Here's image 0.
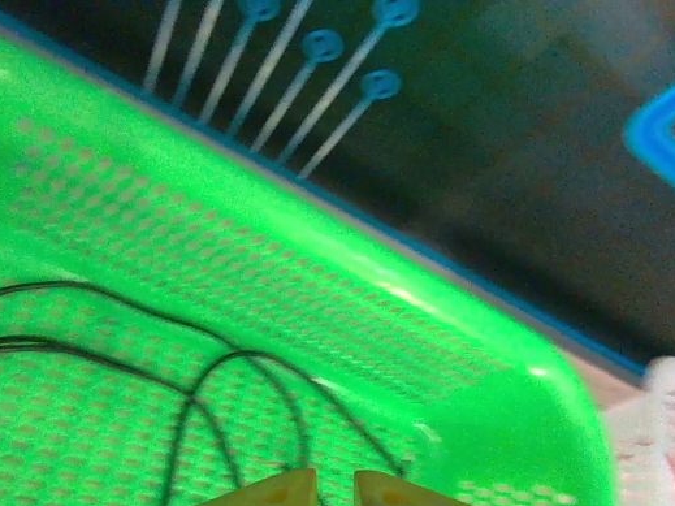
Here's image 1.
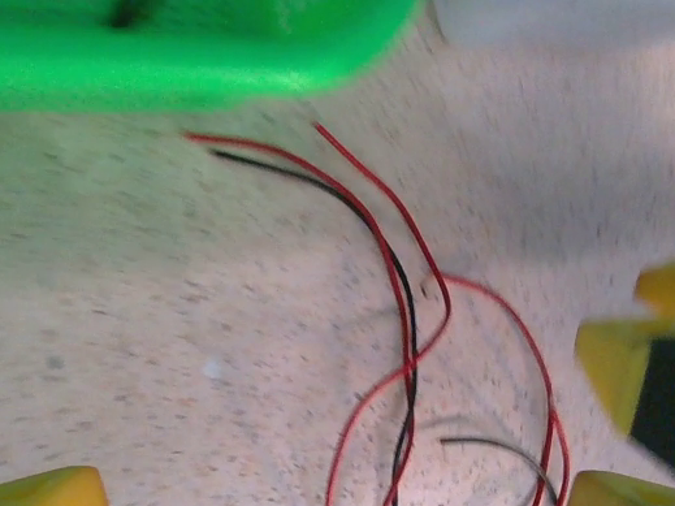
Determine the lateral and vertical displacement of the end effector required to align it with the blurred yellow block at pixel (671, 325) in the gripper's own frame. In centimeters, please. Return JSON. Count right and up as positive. {"right_cm": 10.1, "up_cm": 0.0}
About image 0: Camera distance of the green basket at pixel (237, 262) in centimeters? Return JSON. {"answer_cm": 22.8}
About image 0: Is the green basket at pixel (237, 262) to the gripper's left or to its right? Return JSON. {"answer": "left"}
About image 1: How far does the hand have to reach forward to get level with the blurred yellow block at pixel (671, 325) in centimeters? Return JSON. {"answer_cm": 6.8}
